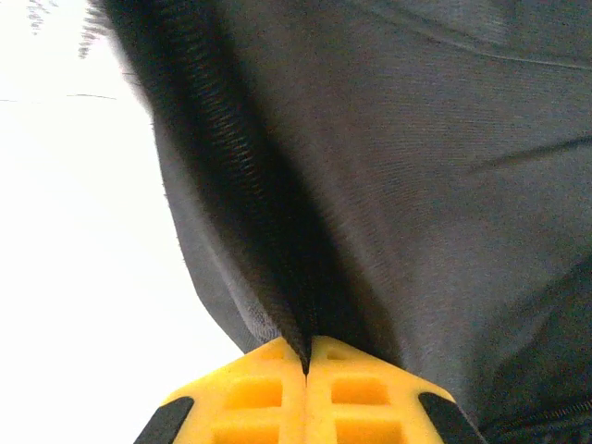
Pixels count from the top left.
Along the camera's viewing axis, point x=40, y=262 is 0.17 m out.
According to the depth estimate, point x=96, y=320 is 0.18 m from the camera.
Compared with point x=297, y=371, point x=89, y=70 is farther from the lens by 0.09 m.
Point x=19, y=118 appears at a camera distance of 0.15 m.
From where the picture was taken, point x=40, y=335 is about 0.18 m away.
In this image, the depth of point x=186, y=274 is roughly 0.19 m.
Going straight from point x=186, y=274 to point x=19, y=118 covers 0.10 m.
